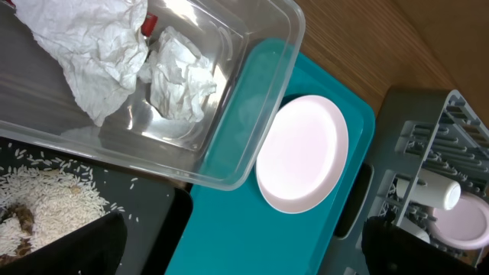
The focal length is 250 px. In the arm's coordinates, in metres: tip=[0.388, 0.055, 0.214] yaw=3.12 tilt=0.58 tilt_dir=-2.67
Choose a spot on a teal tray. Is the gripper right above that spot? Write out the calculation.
Teal tray: at (243, 239)
Going straight down, the gripper lands at: (148, 134)
Offset right in the picture: about 0.127 m
Offset up in the picture: about -0.174 m
Picture right, in the arm's axes = (cos(yaw), sin(yaw)) = (cos(3.12), sin(3.12)) = (-1.000, 0.022)
Picture up, in the arm's axes = (-sin(yaw), cos(yaw)) = (-0.022, -1.000)
Move = offset right * picture right + offset up * picture up = 0.127 * (-1.000, 0.022) + (-0.174) * (-0.022, -1.000) = (-0.123, 0.177) m
Target = tip + move = (0.388, 0.055) + (-0.123, 0.177) = (0.265, 0.232) m
Length of the move = sqrt((-0.123)^2 + 0.177^2) = 0.216 m
Lined up (within 0.02 m)? 0.216 >= 0.02, so no
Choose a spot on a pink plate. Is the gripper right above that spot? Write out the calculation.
Pink plate: at (301, 160)
Going straight down, the gripper lands at: (148, 134)
Offset right in the picture: about 0.234 m
Offset up in the picture: about -0.063 m
Picture right, in the arm's axes = (cos(yaw), sin(yaw)) = (cos(3.12), sin(3.12)) = (-1.000, 0.022)
Picture up, in the arm's axes = (-sin(yaw), cos(yaw)) = (-0.022, -1.000)
Move = offset right * picture right + offset up * picture up = 0.234 * (-1.000, 0.022) + (-0.063) * (-0.022, -1.000) = (-0.233, 0.068) m
Target = tip + move = (0.388, 0.055) + (-0.233, 0.068) = (0.155, 0.123) m
Length of the move = sqrt((-0.233)^2 + 0.068^2) = 0.243 m
Lined up (within 0.02 m)? 0.243 >= 0.02, so no
